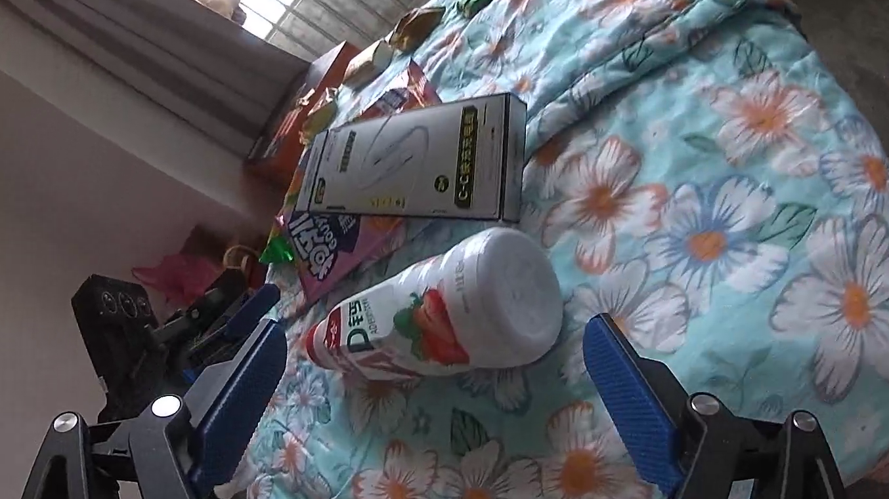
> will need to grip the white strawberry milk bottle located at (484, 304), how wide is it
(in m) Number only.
0.057
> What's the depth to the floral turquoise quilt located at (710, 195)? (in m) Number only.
0.160
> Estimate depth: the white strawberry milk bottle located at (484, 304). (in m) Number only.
0.160
